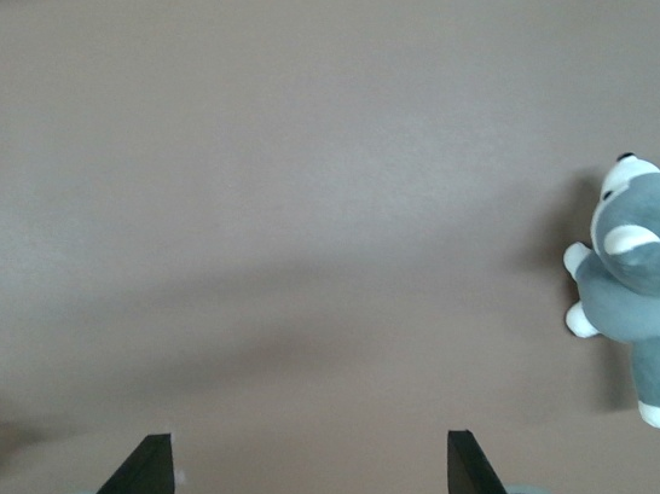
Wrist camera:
Question: Along the gripper's pointing direction, would the toy at x=659, y=222 lie beyond a 100 mm advance? Return a boolean.
Answer: true

Question: For alignment with the toy at x=659, y=222, would you move the gripper left or right?
Answer: right

Question: Based on the wrist camera, what up or down move of the end effector aligns it with the toy at x=659, y=222? No need to be exact.
Answer: up by 73 mm

